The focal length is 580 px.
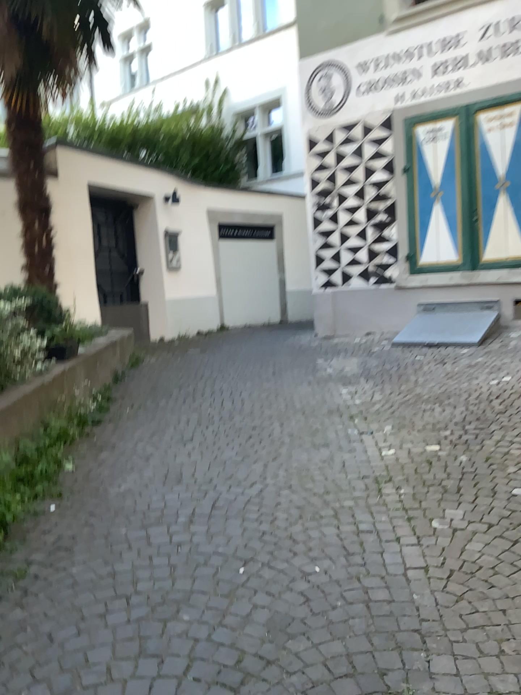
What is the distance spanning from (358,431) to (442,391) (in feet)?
3.59

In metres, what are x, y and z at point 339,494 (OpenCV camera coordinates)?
(0.40, 0.78, 2.93)

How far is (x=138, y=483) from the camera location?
10.1ft

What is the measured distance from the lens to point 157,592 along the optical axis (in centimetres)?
212

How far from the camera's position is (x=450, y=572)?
7.20 feet

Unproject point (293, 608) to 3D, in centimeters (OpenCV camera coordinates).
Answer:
(12, 93, 202)

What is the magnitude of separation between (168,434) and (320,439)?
101cm

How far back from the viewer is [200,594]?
82.8 inches

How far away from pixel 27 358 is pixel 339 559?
8.25 ft

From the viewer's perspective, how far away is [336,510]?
275 centimetres

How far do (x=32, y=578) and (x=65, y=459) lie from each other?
3.78ft

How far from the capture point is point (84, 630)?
192 centimetres

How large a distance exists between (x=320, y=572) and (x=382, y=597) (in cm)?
27

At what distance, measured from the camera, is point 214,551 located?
239 cm

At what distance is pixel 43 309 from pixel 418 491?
2963 millimetres

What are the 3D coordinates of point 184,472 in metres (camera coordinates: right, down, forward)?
(-0.41, 0.73, 3.20)

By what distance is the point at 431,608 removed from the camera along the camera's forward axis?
199cm

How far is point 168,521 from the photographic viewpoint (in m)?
2.64
